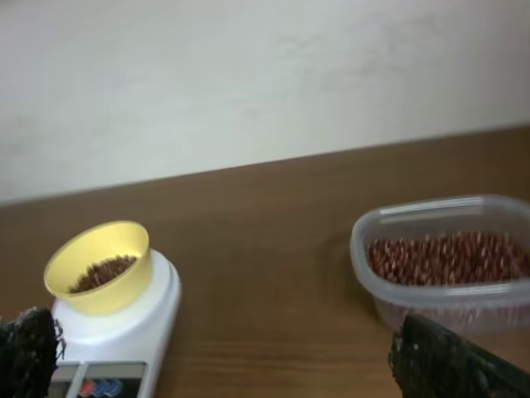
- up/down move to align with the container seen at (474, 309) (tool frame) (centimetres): down: 12.1
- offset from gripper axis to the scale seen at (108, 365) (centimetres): left: 12.0, down: 22.3
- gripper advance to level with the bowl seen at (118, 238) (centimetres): 31.6
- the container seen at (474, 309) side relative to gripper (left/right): right
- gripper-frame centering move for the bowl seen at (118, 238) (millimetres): left: 142, down: 161
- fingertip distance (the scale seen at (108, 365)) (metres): 0.309
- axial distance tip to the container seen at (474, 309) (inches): 5.7
